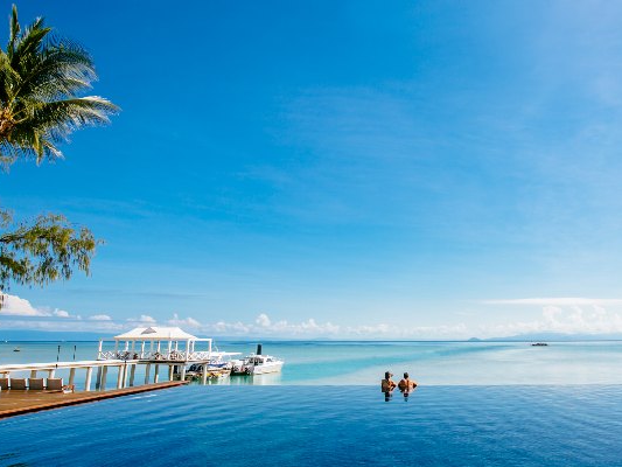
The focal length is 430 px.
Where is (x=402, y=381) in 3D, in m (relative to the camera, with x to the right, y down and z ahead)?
(7.65, 12.41, 36.04)

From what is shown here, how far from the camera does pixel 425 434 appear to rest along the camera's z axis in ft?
63.5

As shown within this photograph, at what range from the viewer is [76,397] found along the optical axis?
73.4 feet

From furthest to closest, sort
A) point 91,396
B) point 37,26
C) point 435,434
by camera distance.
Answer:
point 91,396
point 435,434
point 37,26

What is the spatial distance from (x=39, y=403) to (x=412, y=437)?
1688 cm

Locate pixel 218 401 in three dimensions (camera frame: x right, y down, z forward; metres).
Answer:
(-6.50, 11.84, 30.40)

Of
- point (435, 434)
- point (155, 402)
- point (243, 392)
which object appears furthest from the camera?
point (243, 392)

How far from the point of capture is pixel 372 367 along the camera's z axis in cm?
7654

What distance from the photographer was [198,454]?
15549 millimetres

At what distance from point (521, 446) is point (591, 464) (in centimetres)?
280

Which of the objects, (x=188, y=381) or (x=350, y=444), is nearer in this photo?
(x=350, y=444)

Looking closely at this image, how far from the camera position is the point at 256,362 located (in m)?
56.3

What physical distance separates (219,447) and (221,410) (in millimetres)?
9982

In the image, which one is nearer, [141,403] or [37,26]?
[37,26]

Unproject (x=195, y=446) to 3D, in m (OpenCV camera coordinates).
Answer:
(-4.50, 8.30, 16.78)

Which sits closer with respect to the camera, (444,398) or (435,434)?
(435,434)

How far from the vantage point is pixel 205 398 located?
3139 cm

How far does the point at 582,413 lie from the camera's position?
2543 cm

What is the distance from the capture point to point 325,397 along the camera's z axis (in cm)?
3264

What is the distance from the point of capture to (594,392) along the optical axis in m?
35.7

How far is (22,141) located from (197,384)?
32.5 metres

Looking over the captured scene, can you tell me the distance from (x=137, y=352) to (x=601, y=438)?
3764 cm

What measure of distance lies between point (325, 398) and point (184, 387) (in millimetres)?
14083
